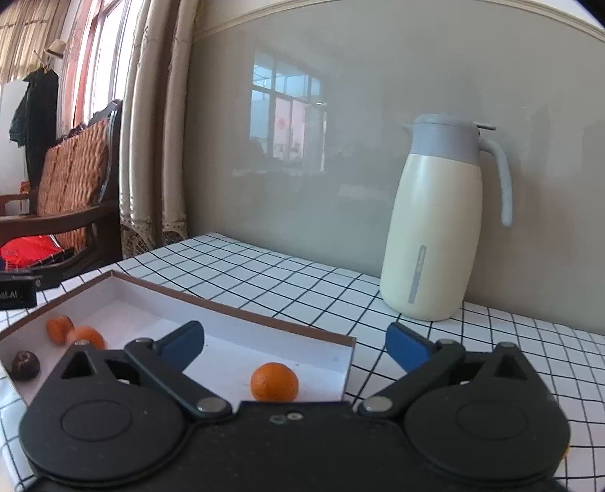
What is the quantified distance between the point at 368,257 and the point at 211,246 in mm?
320

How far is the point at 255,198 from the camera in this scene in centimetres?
60.4

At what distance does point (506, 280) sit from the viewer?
376 mm

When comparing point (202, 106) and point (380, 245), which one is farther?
point (202, 106)

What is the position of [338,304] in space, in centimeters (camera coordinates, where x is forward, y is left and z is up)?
(39.7, -6.0, -6.6)

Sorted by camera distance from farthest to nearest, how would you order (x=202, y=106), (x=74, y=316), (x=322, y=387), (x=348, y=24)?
(x=202, y=106) > (x=348, y=24) > (x=74, y=316) > (x=322, y=387)

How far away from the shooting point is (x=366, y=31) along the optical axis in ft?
1.245

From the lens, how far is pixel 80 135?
0.860m

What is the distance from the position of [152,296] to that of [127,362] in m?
0.274

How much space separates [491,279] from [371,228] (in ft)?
0.769

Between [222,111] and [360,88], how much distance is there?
336mm

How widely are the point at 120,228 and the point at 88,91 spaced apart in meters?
1.502

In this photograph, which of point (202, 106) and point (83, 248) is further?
point (83, 248)

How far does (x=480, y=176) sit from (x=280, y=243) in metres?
0.411

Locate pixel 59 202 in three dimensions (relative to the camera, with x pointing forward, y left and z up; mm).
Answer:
(958, 1121, 264)

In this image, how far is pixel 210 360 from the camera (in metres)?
0.263

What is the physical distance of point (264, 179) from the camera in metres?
0.579

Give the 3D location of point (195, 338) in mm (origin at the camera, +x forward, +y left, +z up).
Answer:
(111, 43, -34)

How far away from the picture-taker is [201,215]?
0.705m

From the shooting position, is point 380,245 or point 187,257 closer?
point 380,245

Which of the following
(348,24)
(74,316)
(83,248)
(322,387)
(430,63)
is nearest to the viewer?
(322,387)

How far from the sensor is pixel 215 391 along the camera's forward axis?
0.227m

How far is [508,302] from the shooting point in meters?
0.380
